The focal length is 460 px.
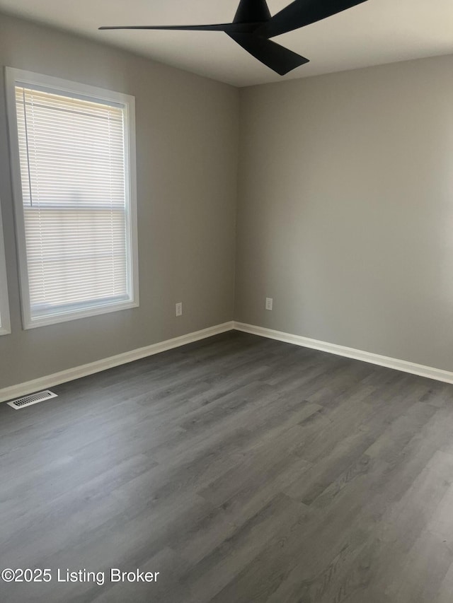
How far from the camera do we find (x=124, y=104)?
138 inches

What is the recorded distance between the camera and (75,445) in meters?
2.55

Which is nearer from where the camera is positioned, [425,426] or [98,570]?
[98,570]

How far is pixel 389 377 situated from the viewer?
12.0 feet

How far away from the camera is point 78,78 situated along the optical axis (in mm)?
3176

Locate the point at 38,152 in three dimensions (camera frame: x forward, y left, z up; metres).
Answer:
(3.03, 1.25, 0.99)

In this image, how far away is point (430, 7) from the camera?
251 cm

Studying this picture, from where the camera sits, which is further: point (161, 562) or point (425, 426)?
point (425, 426)

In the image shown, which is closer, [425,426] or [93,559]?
[93,559]

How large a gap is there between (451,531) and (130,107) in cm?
341

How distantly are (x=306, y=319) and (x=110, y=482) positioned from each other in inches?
104

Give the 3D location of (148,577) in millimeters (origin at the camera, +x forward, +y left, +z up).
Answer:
(1677, 285, -1018)

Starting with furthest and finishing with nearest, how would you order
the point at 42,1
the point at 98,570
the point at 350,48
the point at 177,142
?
the point at 177,142, the point at 350,48, the point at 42,1, the point at 98,570

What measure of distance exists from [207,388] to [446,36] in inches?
112

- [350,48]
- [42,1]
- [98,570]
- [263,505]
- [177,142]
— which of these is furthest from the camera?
[177,142]

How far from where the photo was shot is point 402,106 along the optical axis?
355 cm

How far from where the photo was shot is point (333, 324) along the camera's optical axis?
421 centimetres

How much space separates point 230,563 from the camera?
1.75 meters

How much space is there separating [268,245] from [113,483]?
2.92m

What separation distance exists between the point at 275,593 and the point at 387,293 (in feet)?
8.98

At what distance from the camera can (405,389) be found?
135 inches

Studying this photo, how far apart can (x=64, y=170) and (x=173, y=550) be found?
254 cm

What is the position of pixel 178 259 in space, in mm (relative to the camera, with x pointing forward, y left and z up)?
(4199, 447, 391)
